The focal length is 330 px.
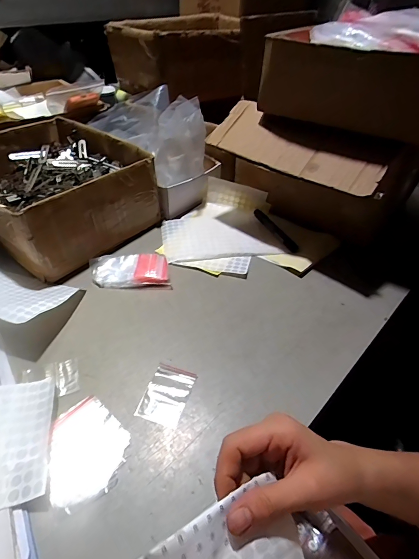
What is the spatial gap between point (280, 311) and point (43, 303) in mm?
326

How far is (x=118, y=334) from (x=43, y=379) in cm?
10.0

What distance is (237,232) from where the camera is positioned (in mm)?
601

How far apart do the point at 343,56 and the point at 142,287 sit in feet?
1.327

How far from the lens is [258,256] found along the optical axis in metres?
0.557

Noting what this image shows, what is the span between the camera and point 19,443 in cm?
32.6

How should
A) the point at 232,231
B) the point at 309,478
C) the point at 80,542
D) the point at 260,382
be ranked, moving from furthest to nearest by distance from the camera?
the point at 232,231 → the point at 260,382 → the point at 80,542 → the point at 309,478

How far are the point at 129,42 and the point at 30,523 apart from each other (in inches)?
32.12

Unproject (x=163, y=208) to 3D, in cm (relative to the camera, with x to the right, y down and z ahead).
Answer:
(-8.8, -13.5, 62.1)

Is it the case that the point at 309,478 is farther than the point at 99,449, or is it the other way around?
the point at 99,449

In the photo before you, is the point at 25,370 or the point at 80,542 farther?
the point at 25,370

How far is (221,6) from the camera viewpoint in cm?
83.9

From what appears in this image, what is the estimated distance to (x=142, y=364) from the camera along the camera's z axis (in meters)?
0.403

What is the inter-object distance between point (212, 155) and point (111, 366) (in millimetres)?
488

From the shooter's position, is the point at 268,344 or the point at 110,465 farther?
the point at 268,344

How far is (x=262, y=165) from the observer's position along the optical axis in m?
0.510

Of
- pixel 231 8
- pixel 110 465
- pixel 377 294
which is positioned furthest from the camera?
pixel 231 8

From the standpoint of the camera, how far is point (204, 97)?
766mm

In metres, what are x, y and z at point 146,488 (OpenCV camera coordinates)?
(-0.060, 0.198, 0.309)

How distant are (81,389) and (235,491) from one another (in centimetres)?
21.6

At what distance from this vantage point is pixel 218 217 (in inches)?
25.50

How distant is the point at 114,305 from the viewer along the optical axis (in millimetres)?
466

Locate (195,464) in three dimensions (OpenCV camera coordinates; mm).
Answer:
(-14, 184, 323)
